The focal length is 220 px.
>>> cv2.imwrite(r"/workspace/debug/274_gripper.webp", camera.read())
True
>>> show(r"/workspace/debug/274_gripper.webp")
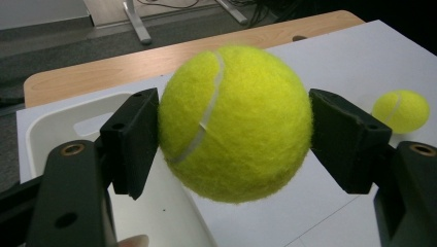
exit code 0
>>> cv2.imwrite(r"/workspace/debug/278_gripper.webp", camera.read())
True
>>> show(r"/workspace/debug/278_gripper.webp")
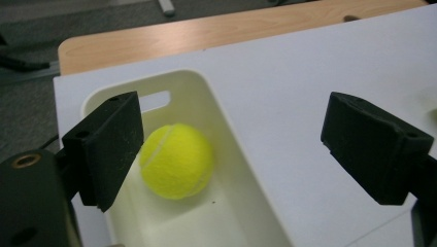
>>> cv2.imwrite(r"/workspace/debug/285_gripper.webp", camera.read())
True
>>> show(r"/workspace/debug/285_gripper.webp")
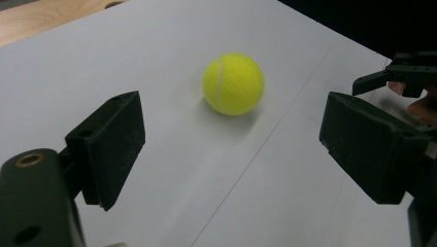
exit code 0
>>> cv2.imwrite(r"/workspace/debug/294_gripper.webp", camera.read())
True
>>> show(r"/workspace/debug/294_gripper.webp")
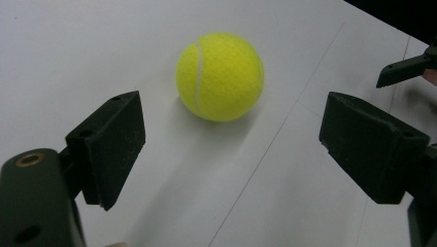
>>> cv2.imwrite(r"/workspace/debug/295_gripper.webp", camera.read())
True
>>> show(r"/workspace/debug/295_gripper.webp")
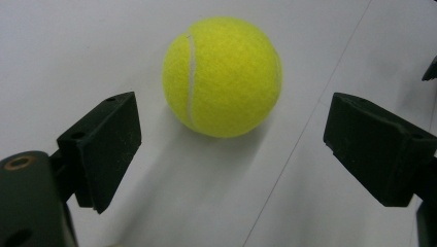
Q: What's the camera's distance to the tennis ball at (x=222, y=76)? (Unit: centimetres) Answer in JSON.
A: {"estimate_cm": 9.8}
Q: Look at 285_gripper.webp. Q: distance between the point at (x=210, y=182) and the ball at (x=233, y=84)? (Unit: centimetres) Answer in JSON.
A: {"estimate_cm": 9.7}
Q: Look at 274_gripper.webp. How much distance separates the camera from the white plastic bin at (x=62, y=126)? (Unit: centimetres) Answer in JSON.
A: {"estimate_cm": 21.3}
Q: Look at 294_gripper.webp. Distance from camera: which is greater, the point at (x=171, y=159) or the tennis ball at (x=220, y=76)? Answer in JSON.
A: {"estimate": "point at (x=171, y=159)"}
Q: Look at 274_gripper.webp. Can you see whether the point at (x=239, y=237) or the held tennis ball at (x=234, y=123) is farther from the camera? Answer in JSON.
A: {"estimate": "point at (x=239, y=237)"}
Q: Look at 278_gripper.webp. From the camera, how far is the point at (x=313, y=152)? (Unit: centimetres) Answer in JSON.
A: {"estimate_cm": 27.2}
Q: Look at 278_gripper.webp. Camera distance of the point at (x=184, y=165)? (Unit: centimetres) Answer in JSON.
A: {"estimate_cm": 18.2}
